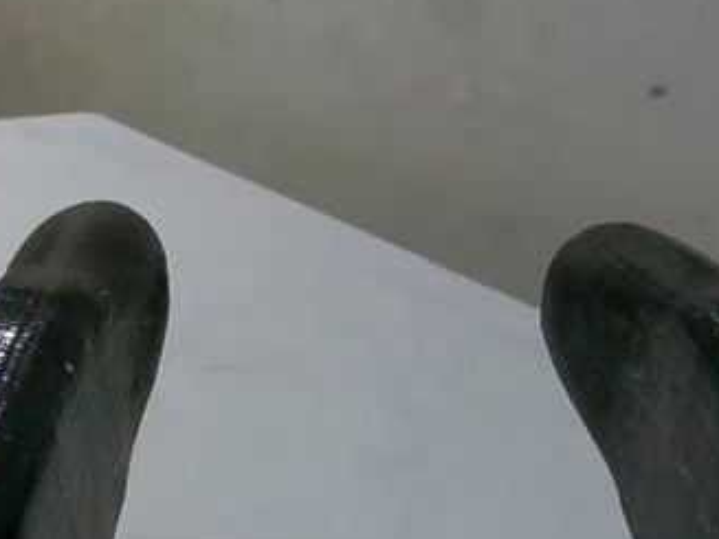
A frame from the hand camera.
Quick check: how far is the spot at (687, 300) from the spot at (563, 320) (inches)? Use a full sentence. The segment joining the spot at (687, 300) and the spot at (563, 320) has a length of 0.9 inches.
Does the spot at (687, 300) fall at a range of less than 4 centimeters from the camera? no
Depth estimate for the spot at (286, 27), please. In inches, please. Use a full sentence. The z-distance from the camera to the spot at (286, 27) is 32.4 inches.
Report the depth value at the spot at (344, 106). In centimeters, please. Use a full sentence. In camera coordinates, the spot at (344, 106) has a depth of 80.2 centimeters.
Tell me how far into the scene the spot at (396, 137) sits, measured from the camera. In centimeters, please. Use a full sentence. The spot at (396, 137) lies at roughly 77.7 centimeters from the camera.
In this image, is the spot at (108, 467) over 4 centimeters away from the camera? yes
